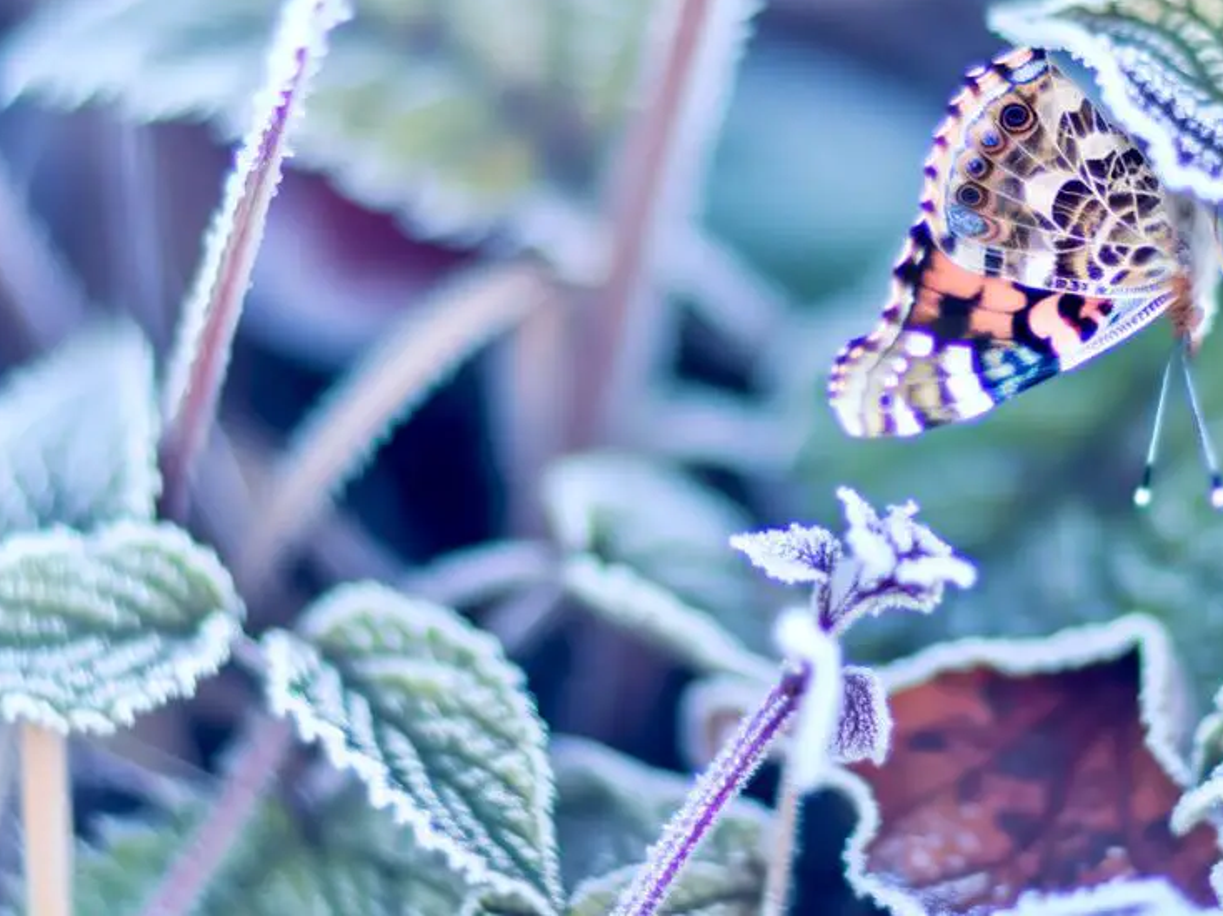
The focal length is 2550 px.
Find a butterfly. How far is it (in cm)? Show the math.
Location: (1030, 262)
Opposite edges: (865, 435), (1133, 145)
Span in the image = sqrt((1133 - 865)**2 + (435 - 145)**2) = 395 px
Physical span ~ 3.0 cm
Depth = focal length * physical span / span in the image = 2550 * 3.0 / 395 = 19.4 cm
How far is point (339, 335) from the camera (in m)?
0.278
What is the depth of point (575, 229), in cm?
25.1
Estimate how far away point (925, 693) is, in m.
0.213
